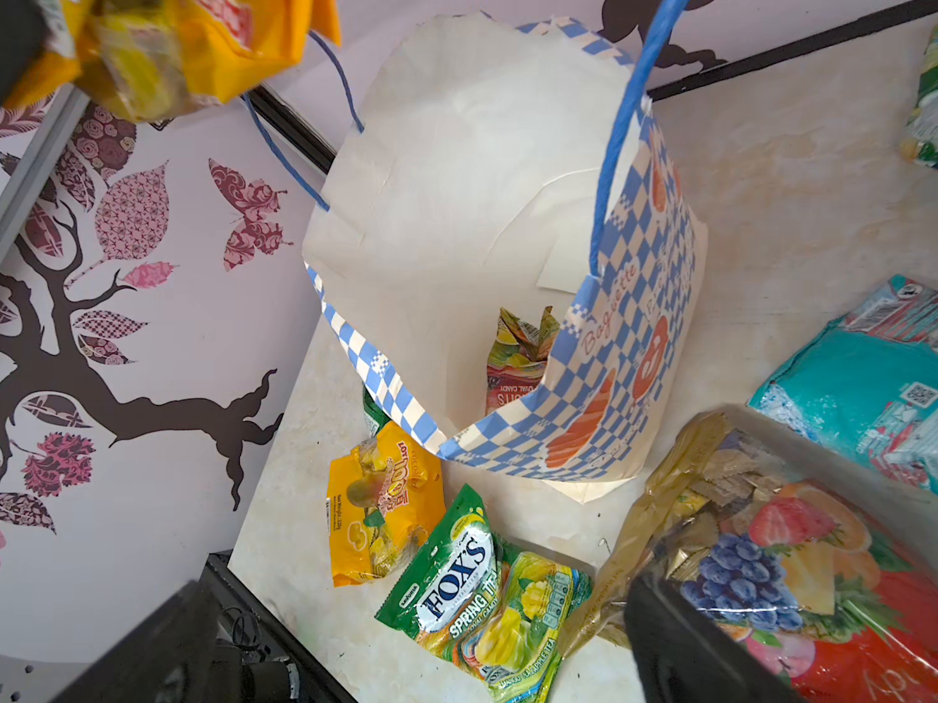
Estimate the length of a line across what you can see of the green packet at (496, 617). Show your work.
Actual size ≈ 12.0 cm
Opposite edges: (459, 667), (542, 557)
Size in pixels = sqrt((542 - 459)^2 + (667 - 557)^2) = 138 px
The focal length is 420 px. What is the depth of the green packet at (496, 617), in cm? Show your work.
Distance = focal length * actual size / size in pixels = 420 * 12.0 / 138 = 36.5 cm
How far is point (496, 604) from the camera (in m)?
0.380
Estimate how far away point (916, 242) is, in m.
0.313
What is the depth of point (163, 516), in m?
0.696
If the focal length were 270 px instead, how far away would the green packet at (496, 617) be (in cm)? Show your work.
Distance = focal length * actual size / size in pixels = 270 * 12.0 / 138 = 23.5 cm
